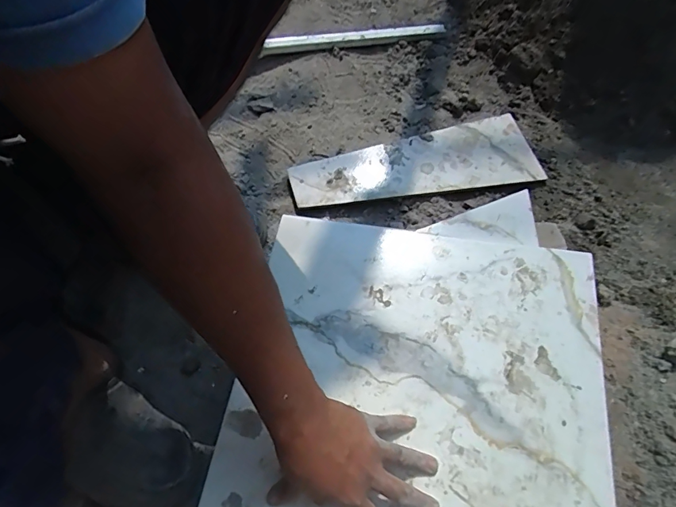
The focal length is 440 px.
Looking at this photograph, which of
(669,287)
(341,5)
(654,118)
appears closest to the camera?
(669,287)

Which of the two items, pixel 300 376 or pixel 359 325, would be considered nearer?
pixel 300 376

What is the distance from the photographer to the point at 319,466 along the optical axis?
363 mm

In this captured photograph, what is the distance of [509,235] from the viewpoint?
56.6cm

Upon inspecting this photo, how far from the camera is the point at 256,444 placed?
45.9cm

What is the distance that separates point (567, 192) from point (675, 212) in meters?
0.168

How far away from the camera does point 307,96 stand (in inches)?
32.36

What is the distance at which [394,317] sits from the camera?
1.679ft

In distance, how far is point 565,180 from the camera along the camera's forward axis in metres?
0.707

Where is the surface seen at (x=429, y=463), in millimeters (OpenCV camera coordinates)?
(91, 209, 431)

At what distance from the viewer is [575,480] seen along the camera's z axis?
42.4 cm

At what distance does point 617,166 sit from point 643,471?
0.473 metres

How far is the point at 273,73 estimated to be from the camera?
851mm

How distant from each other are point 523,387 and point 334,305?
229 millimetres

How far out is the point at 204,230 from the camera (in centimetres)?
29.6

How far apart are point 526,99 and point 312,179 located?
0.440 meters

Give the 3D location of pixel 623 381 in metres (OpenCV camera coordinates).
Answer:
(0.375, 0.168, 0.557)

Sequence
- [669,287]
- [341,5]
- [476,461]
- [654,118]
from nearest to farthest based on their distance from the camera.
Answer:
[476,461] < [669,287] < [654,118] < [341,5]

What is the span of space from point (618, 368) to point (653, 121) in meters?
0.440

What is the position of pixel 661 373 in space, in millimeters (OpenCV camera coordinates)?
(430, 160, 562)

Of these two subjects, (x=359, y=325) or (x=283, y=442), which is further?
(x=359, y=325)

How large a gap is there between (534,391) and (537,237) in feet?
0.662
